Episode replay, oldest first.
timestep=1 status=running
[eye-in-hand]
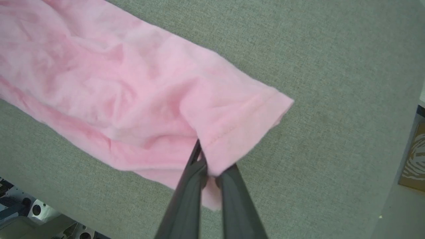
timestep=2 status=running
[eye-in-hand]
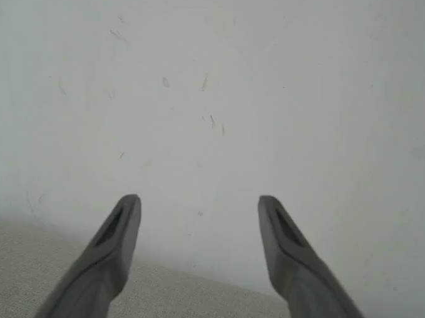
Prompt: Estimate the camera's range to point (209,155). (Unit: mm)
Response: 483 millimeters

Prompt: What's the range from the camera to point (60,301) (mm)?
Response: 64 millimeters

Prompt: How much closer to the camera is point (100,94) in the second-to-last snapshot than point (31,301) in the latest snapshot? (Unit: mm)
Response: 193 millimeters

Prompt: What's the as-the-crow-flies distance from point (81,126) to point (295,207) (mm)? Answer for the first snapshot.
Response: 243 millimeters

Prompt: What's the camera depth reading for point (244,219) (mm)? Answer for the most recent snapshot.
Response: 500 millimeters

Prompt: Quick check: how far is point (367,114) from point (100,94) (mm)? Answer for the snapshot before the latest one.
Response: 281 millimeters

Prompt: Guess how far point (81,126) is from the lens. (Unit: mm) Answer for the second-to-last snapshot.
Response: 160 millimeters

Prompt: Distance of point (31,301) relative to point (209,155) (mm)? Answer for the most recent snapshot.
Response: 300 millimeters

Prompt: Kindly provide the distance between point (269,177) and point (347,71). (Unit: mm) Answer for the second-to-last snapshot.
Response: 150 millimeters

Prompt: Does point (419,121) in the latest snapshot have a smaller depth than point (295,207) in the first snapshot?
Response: nope

